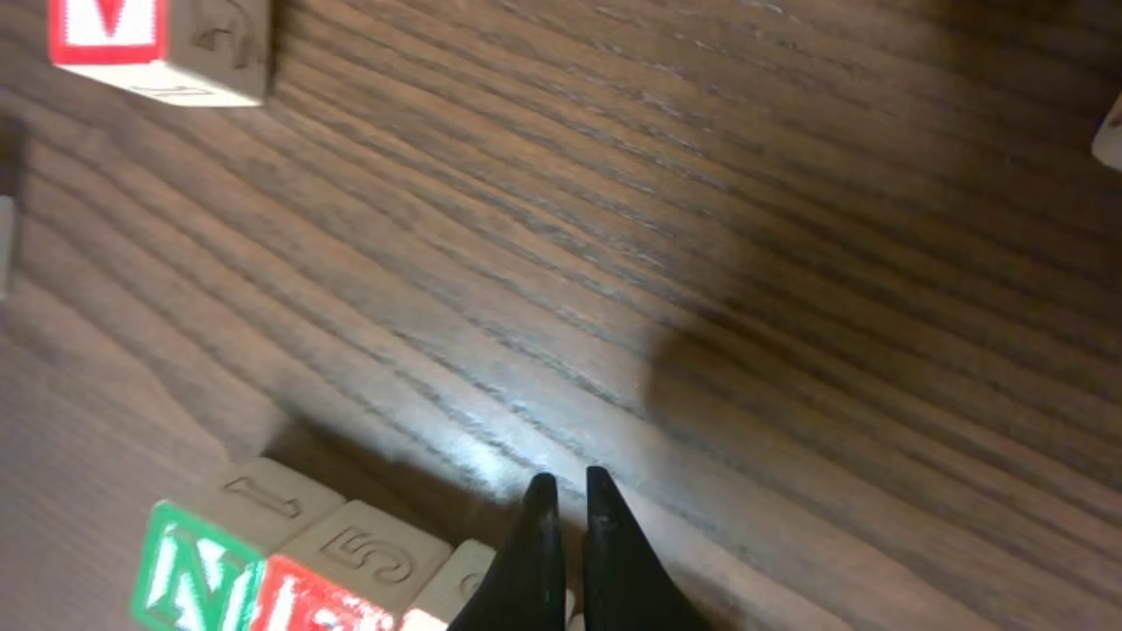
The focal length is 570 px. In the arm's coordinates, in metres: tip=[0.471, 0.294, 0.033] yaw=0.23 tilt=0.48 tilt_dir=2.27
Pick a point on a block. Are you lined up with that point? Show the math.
Block: at (220, 528)
Spot straight below the gripper: (591, 464)
Offset right in the image: about -0.075 m
Offset up in the image: about -0.012 m
Image right, in the arm's axes = (cos(yaw), sin(yaw)) = (cos(0.23), sin(0.23)) = (0.974, 0.228)
Image up, in the arm's axes = (-sin(yaw), cos(yaw)) = (-0.228, 0.974)
Move = offset right * image right + offset up * image up = -0.075 * (0.974, 0.228) + (-0.012) * (-0.228, 0.974) = (-0.070, -0.029) m
Target = tip + move = (0.471, 0.294) + (-0.070, -0.029) = (0.401, 0.265) m
Length of the move = sqrt((-0.070)^2 + (-0.029)^2) = 0.076 m
Lined up (within 0.02 m)? 0.076 >= 0.02, so no
